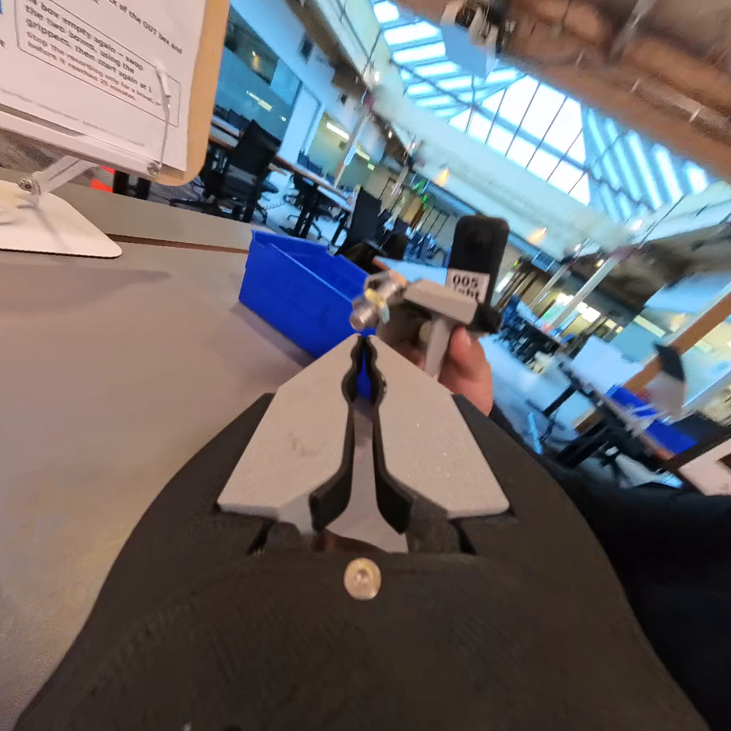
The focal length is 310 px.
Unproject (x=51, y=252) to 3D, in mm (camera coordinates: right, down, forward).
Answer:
(-327, -117, 319)

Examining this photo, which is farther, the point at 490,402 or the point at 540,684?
the point at 490,402

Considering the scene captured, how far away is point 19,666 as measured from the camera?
120 millimetres

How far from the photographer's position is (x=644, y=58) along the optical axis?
9.387 feet

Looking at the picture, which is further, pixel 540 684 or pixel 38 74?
pixel 38 74

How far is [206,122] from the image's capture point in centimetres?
36.3

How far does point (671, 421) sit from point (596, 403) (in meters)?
0.54

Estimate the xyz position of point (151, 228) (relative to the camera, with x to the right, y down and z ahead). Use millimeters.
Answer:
(-347, -223, 498)

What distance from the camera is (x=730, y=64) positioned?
2649 mm

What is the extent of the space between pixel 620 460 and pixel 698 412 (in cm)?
138.7

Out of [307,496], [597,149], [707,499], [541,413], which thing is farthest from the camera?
[597,149]

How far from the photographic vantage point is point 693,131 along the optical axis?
2992mm

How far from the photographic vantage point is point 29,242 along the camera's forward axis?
1.025ft

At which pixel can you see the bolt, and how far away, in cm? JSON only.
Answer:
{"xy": [370, 306], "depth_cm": 14.3}

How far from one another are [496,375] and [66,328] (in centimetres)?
451.2

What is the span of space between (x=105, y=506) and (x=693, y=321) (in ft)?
16.35

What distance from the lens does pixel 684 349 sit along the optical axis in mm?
3467

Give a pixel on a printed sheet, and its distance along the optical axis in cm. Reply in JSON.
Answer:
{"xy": [99, 71], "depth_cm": 26.6}

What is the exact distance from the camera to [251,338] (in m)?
0.39
